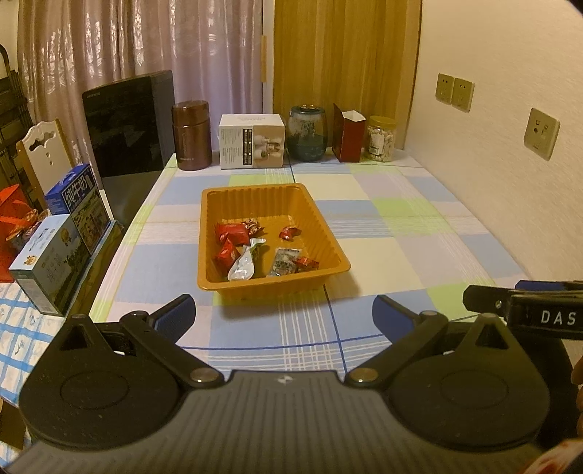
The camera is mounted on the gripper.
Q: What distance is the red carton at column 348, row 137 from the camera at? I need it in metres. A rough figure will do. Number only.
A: 0.77
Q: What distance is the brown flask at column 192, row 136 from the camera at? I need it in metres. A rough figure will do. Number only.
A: 0.70
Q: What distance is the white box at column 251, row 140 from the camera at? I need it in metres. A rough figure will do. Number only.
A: 0.72
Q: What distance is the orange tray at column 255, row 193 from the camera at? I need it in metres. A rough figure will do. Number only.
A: 0.55
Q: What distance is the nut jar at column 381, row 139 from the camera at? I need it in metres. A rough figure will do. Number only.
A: 0.80
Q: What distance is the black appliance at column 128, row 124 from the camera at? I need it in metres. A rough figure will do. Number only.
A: 0.83
